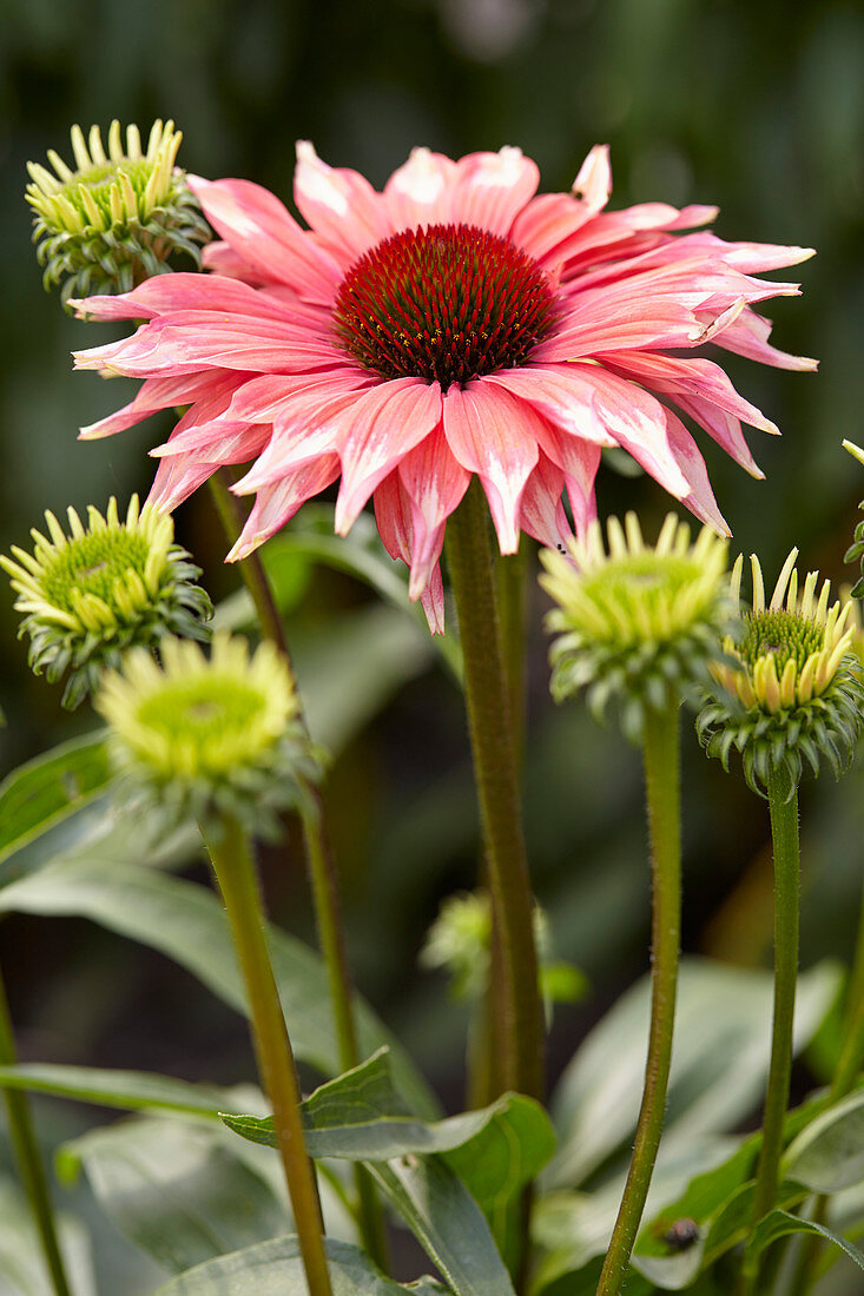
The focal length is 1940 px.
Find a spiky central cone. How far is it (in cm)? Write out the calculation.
Location: (442, 306)
Edge pixels: (334, 311), (552, 298)
Size in pixels = sqrt((552 - 334)^2 + (311 - 298)^2) = 218 px
Physical size ≈ 3.3 cm
Depth = focal length * physical size / size in pixels = 1940 * 3.3 / 218 = 29.4 cm
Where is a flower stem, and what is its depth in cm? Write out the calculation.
Location: (312, 858)
Edge pixels: (222, 469), (384, 1267)
Size in pixels = sqrt((384 - 222)^2 + (1267 - 469)^2) = 814 px
Physical size ≈ 13.0 cm
Depth = focal length * physical size / size in pixels = 1940 * 13.0 / 814 = 31.0 cm
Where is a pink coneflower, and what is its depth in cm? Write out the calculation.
Location: (443, 350)
Edge pixels: (76, 361), (808, 361)
Size in pixels = 808 - 76 = 732 px
Physical size ≈ 10.5 cm
Depth = focal length * physical size / size in pixels = 1940 * 10.5 / 732 = 27.8 cm
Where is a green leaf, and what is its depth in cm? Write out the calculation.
Location: (396, 1131)
Edge pixels: (222, 1116), (552, 1148)
Size in pixels = sqrt((552 - 222)^2 + (1148 - 1116)^2) = 332 px
Physical size ≈ 4.7 cm
Depth = focal length * physical size / size in pixels = 1940 * 4.7 / 332 = 27.5 cm
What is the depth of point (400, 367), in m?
0.292
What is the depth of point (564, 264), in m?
0.313
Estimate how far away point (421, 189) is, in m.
0.327
